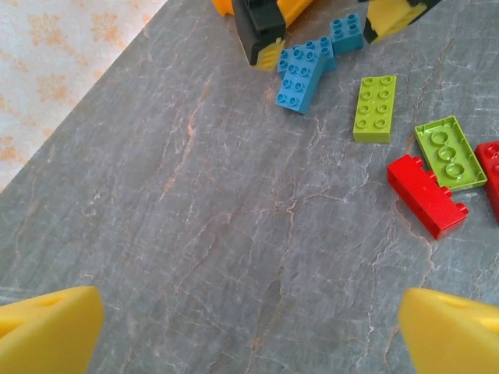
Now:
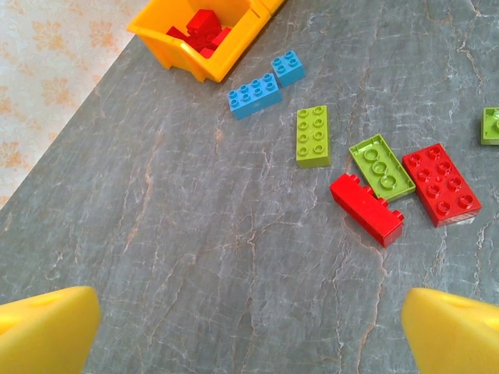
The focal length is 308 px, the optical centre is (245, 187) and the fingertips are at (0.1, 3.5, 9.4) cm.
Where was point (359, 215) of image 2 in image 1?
[417, 201]
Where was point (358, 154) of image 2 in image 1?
[423, 135]
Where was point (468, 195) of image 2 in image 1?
out of view
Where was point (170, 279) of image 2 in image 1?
[202, 234]
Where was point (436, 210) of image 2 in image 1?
out of view
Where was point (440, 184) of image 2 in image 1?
out of view
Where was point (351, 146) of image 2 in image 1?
[417, 126]
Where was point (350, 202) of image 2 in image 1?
[409, 186]
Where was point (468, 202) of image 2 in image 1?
out of view
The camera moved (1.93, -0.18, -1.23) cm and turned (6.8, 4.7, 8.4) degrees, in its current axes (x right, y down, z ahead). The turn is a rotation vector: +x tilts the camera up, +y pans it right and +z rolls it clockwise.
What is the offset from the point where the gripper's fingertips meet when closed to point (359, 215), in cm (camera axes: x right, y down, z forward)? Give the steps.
Match in image 1: (417, 201)
Lens distortion: small
Without the rotation = (417, 201) rotated by (-6.8, -4.7, -8.4) degrees = (389, 214)
Shift in x = 389 − 359 = 30 px
Pixels from centre = 389 − 245 = 144 px
Depth = (focal length × move right − pixels from centre × move ahead) ÷ shift = (308 × 1.93 − 144 × (-1.23)) ÷ 30 = (594.44 − (-177.12)) ÷ 30 = 771.56 ÷ 30 = 25.7 cm
Right of the camera = (x − centre x) × depth ÷ focal length = (359 − 245) × 25.7 ÷ 308 = 9.5 cm
Down from the camera = (y − centre y) × depth ÷ focal length = (215 − 187) × 25.7 ÷ 308 = 2.3 cm
From the fingertips = (right, down, depth) − fingertips = (9.5, 2.3, 25.7) − (0.1, 3.5, 9.4) = (9.4, -1.2, 16.3) cm
Between the fingers? no
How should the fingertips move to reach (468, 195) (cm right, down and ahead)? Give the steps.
Match in image 1: out of view, so can't triangulate
Depth ≈ 23.2 cm
Right of the camera ≈ 17.0 cm
Down from the camera ≈ 0.6 cm
From the fingertips = (right, down, depth) − fingertips = (17.0, 0.6, 23.2) − (0.1, 3.5, 9.4) = (16.9, -2.9, 13.8) cm
Between the fingers? no
